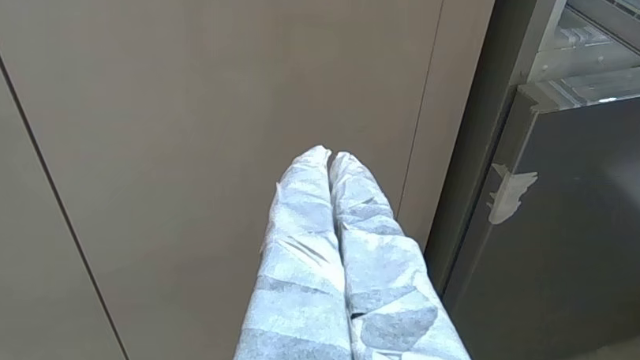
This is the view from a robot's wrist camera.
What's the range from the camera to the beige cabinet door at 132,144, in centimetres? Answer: 56.1 centimetres
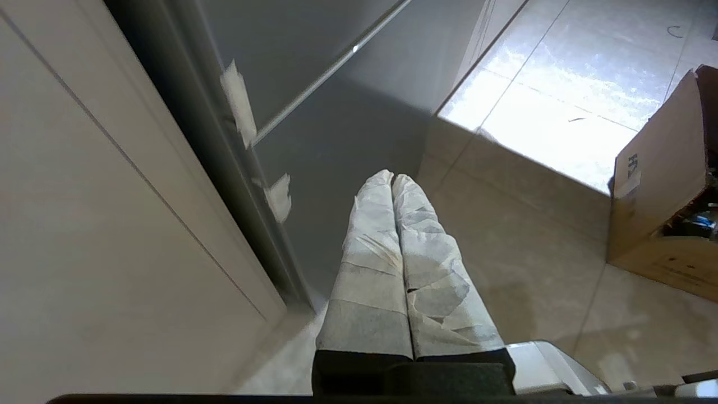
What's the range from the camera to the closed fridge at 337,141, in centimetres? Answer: 61.6 centimetres
